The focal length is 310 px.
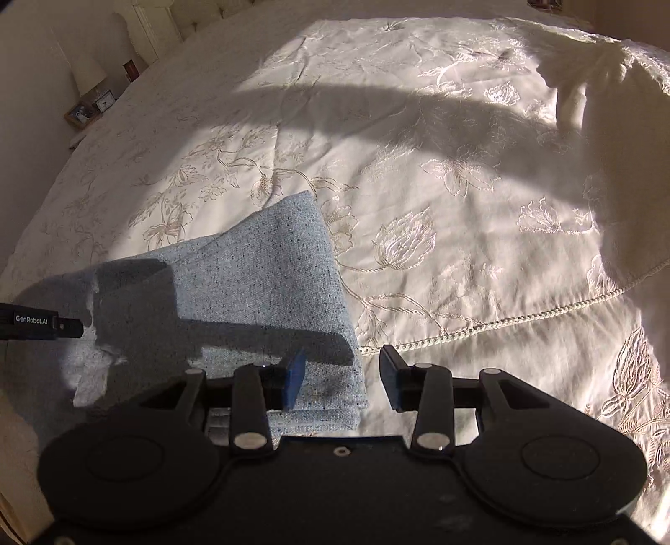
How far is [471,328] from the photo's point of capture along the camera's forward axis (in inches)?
8.11

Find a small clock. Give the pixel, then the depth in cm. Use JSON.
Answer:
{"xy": [104, 100], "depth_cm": 121.0}

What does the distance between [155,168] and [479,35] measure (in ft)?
2.353

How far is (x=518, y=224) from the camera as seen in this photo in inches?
9.54

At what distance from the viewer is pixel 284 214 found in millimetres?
247

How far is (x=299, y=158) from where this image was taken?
0.336 metres

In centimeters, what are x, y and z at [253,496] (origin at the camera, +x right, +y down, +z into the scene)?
(-1.5, 3.7, 4.2)

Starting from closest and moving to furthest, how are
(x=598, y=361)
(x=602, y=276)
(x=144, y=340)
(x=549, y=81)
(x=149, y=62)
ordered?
(x=598, y=361) → (x=602, y=276) → (x=144, y=340) → (x=549, y=81) → (x=149, y=62)

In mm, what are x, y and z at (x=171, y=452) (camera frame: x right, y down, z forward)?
(-34, 34, 48)

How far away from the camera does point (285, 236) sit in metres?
0.241

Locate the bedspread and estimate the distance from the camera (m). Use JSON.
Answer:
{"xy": [461, 188], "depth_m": 0.275}

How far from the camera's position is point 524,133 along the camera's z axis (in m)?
0.298

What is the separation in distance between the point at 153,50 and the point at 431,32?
1.594 metres

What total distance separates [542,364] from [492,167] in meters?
0.200

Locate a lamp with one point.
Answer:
(89, 71)

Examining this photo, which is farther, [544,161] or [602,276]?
[544,161]

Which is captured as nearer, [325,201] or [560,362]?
[560,362]

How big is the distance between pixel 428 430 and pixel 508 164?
306mm

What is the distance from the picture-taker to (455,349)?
200 mm

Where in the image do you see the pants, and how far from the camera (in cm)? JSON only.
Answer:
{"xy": [259, 284], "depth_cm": 23.9}

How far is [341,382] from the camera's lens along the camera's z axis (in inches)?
7.22
